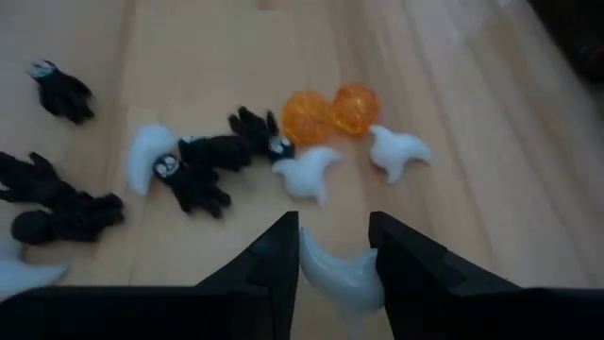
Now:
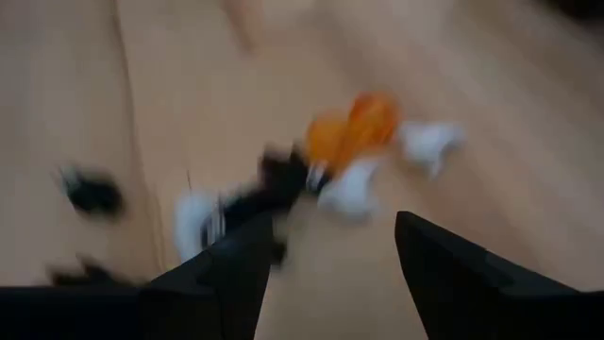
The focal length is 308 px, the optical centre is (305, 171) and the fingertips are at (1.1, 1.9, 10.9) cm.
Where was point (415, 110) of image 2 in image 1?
[393, 117]
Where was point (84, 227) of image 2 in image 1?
[45, 120]
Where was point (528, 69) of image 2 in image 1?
[518, 113]
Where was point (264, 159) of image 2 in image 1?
[235, 118]
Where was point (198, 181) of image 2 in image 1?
[167, 120]
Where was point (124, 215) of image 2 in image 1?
[88, 123]
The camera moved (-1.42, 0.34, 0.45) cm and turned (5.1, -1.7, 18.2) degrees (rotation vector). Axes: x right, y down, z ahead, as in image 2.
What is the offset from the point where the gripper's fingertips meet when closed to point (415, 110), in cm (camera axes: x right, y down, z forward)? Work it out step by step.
Same point in image 1: (393, 117)
Lens distortion: small
Corrected for the turn = (393, 117) rotated by (-5.1, 1.7, -18.2) degrees = (384, 118)
Parallax in x = 384 − 415 = -31 px
Pixels from centre = 384 − 305 = 79 px
Depth = (focal length × move right − pixels from centre × move ahead) / parallax = (308 × (-1.42) − 79 × 0.45) / (-31) = (-437.36 − 35.55) / (-31) = -472.91 / (-31) = 15.3 cm
Right of the camera = (x − centre x) × depth / focal length = (415 − 305) × 15.3 / 308 = 5.5 cm
Down from the camera = (y − centre y) × depth / focal length = (110 − 171) × 15.3 / 308 = -3.0 cm
Offset = (right, down, depth) − fingertips = (5.5, -3.0, 15.3) − (1.1, 1.9, 10.9) = (4.4, -4.9, 4.4) cm
Between the fingers? no
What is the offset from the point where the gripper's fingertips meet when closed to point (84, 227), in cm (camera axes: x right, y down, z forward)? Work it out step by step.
Same point in image 1: (45, 120)
Lens distortion: small
Corrected for the turn = (45, 120) rotated by (-5.1, 1.7, -18.2) degrees = (61, 228)
Parallax in x = 61 − 84 = -23 px
Pixels from centre = 61 − 305 = -244 px
Depth = (focal length × move right − pixels from centre × move ahead) / parallax = (308 × (-1.42) − (-244) × 0.45) / (-23) = (-437.36 − (-109.8)) / (-23) = -327.56 / (-23) = 14.2 cm
Right of the camera = (x − centre x) × depth / focal length = (84 − 305) × 14.2 / 308 = -10.2 cm
Down from the camera = (y − centre y) × depth / focal length = (227 − 171) × 14.2 / 308 = 2.6 cm
Offset = (right, down, depth) − fingertips = (-10.2, 2.6, 14.2) − (1.1, 1.9, 10.9) = (-11.3, 0.7, 3.3) cm
Between the fingers? no
